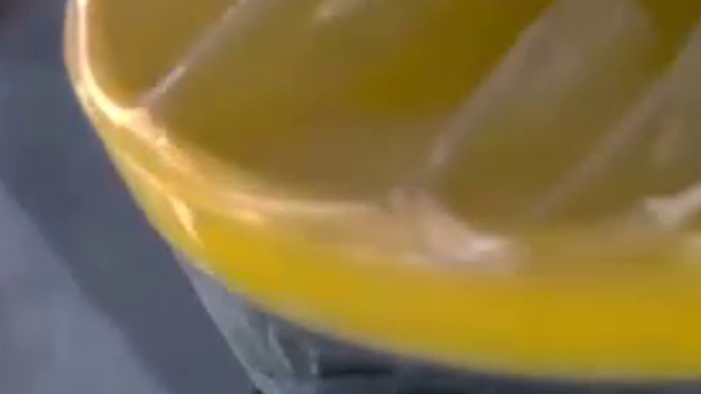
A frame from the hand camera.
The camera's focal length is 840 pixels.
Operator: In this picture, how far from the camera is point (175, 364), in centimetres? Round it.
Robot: 32 cm
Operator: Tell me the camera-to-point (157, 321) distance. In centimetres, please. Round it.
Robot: 34 cm
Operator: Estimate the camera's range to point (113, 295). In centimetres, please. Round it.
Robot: 35 cm
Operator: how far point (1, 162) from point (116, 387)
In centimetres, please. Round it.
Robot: 15 cm
